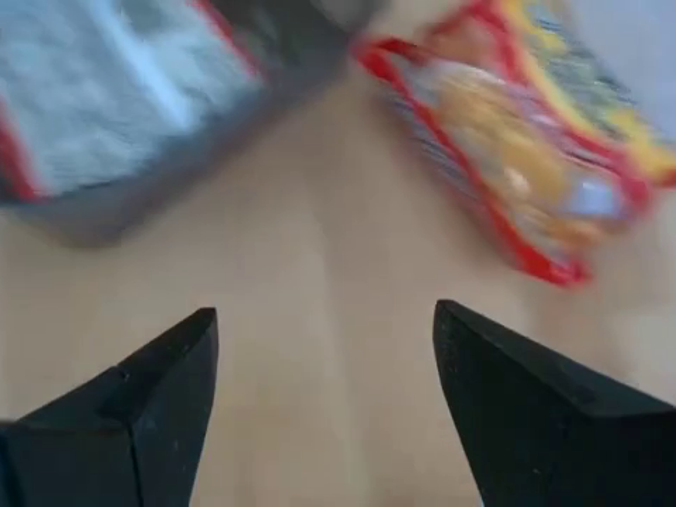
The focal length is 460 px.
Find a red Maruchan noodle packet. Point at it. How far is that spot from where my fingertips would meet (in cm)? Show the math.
Where the fingertips would meet: at (325, 334), depth: about 10.9 cm
Red Maruchan noodle packet: at (552, 199), depth: about 19.7 cm
Ahead = object depth - fingertip depth = 19.7 - 10.9 = 8.8 cm
Right of the fingertips: about 10.7 cm
Down from the fingertips: about -4.3 cm
Distance = sqrt(ahead^2 + right^2 + down^2) = sqrt(8.8^2 + 10.7^2 + (-4.3)^2) = 14.5 cm
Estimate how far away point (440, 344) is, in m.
0.103
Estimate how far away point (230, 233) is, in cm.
20.7
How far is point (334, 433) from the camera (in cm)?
18.8
